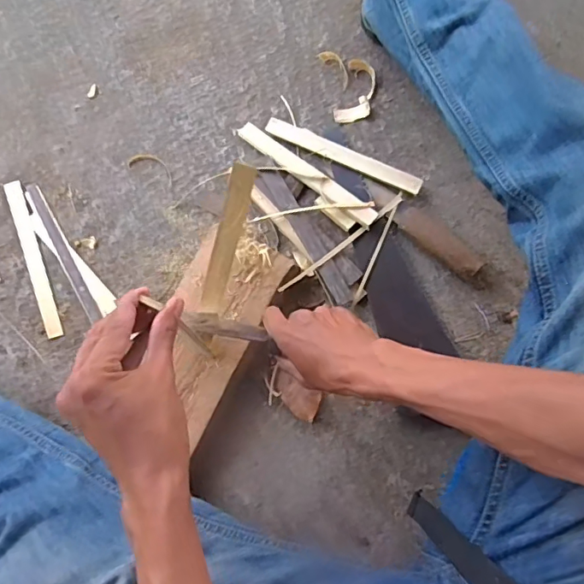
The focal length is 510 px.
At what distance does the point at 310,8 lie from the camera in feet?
2.374

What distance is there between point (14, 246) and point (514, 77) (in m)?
0.658

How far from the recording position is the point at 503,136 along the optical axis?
51.3 cm

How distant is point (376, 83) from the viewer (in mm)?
697

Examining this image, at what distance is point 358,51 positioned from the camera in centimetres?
71.4

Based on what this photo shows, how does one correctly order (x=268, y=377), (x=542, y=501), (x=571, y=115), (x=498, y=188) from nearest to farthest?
(x=542, y=501) < (x=571, y=115) < (x=498, y=188) < (x=268, y=377)

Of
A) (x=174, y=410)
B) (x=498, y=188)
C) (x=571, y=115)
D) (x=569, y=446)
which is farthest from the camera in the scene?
(x=498, y=188)

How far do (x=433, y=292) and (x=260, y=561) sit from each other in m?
0.376

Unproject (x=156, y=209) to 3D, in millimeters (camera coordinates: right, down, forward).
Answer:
(-187, -115, 703)

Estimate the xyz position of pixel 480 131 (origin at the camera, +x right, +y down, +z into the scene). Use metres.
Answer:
(0.204, -0.174, 0.533)

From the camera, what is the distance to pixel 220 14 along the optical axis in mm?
732

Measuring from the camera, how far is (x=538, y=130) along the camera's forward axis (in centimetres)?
48.1

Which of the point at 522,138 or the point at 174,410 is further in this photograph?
the point at 522,138

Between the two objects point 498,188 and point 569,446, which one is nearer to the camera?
point 569,446

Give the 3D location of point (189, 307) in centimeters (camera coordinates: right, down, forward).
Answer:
(-12.4, 1.8, 61.9)

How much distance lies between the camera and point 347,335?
0.481 m

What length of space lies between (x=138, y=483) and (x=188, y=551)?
2.11 inches

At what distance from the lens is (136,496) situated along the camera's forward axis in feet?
1.132

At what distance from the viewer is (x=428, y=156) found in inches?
26.93

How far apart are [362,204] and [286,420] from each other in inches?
11.56

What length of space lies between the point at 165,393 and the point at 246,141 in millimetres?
437

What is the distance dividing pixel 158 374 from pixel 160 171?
0.415 m
